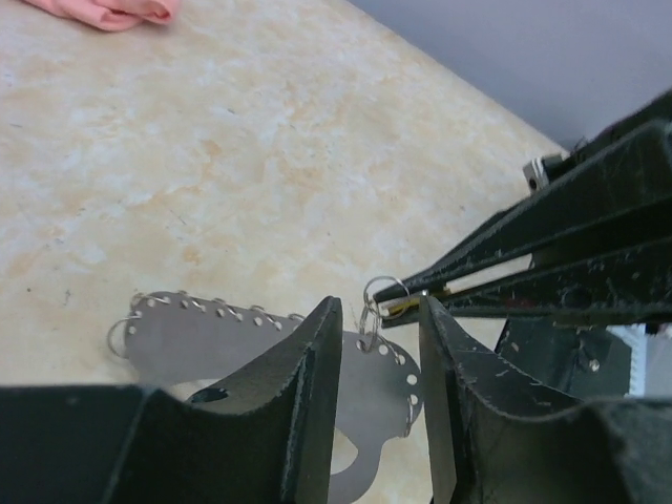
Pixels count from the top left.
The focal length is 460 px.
(1) Quick one: depth of the spot at pixel (x=218, y=424)?
Solution: The picture puts the spot at pixel (x=218, y=424) at a depth of 44 millimeters.
(2) In terms of distance from the camera, does the spot at pixel (x=655, y=198) exceed the spot at pixel (x=110, y=478)?
Solution: yes
(3) Compared with the spot at pixel (x=505, y=356), is the spot at pixel (x=334, y=20) closer to the camera?
Solution: no
(4) Guess how far the spot at pixel (x=3, y=324) is from the lens.
Solution: The scene depth at the spot at pixel (x=3, y=324) is 244 millimeters.
(5) how far is the spot at pixel (x=505, y=356) from the spot at pixel (x=655, y=198) in real life
Solution: The spot at pixel (x=655, y=198) and the spot at pixel (x=505, y=356) are 242 millimeters apart.
